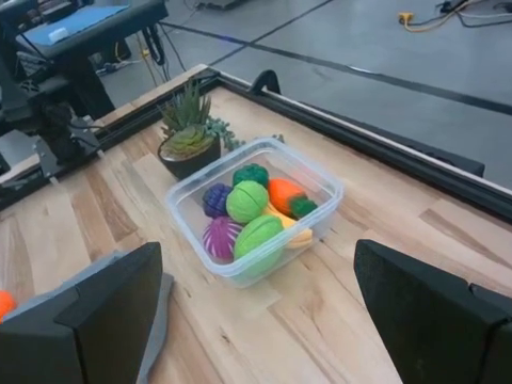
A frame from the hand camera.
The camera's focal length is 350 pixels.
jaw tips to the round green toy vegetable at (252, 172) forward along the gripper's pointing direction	33.9 cm.
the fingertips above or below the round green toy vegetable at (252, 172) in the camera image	Below.
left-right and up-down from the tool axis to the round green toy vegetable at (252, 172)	Right by 2.2 cm, then down by 7.7 cm.
